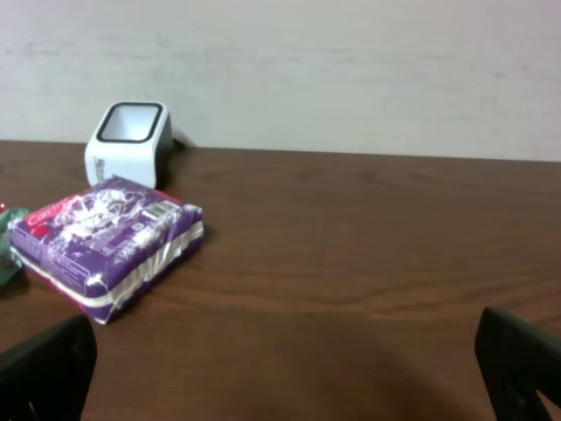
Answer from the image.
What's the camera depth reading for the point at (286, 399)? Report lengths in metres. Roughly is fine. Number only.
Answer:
0.25
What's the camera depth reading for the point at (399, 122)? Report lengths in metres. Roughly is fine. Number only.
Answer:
0.58
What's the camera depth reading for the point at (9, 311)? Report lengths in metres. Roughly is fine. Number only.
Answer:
0.31
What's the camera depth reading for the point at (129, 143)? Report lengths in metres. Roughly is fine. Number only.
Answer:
0.46
